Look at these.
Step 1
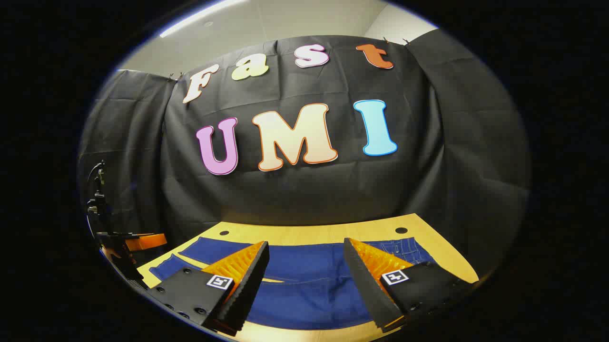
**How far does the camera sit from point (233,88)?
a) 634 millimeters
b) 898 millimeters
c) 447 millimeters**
a)

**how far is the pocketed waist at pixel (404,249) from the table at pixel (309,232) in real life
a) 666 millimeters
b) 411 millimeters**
b)

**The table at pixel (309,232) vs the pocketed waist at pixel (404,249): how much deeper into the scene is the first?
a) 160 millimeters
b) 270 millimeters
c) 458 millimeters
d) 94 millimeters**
b)

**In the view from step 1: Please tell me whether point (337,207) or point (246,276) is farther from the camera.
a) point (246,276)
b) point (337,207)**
b)

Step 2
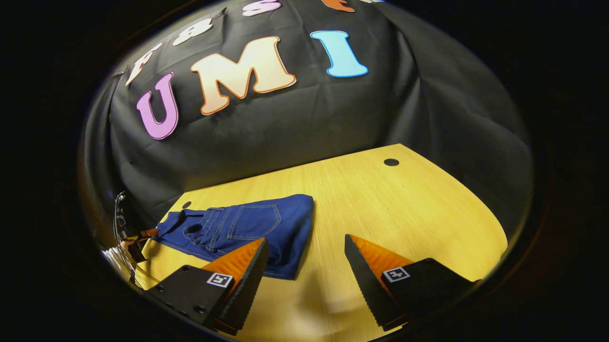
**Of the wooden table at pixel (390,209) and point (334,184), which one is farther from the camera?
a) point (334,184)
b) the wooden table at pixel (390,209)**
a)

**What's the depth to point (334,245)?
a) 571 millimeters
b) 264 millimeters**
b)

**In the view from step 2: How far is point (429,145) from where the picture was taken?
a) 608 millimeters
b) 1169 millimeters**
a)

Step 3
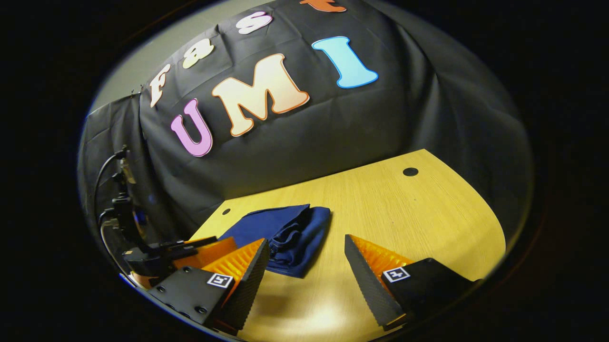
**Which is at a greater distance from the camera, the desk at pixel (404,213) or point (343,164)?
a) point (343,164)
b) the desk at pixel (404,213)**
a)

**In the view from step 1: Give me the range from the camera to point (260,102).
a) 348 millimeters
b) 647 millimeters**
b)

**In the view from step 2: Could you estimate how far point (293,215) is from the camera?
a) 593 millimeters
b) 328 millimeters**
b)

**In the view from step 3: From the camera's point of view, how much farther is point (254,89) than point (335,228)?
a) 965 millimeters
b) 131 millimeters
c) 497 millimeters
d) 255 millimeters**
b)

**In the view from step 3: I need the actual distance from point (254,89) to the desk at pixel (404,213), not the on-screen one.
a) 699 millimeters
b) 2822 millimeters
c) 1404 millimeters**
a)

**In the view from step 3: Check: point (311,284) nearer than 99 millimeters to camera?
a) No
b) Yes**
a)

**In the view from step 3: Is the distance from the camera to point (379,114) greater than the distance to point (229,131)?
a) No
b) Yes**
a)

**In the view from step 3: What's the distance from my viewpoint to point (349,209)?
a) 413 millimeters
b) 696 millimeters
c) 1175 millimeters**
a)

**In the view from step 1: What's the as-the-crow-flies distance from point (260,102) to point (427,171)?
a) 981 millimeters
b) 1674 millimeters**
a)

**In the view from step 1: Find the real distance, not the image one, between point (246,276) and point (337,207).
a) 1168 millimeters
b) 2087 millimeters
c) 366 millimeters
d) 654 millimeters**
d)

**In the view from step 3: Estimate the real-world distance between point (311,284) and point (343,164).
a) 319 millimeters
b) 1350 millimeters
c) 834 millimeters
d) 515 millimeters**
d)

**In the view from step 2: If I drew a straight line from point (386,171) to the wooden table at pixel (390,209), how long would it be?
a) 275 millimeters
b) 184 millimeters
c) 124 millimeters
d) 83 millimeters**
b)

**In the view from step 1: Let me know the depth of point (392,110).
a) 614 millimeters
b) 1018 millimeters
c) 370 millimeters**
a)

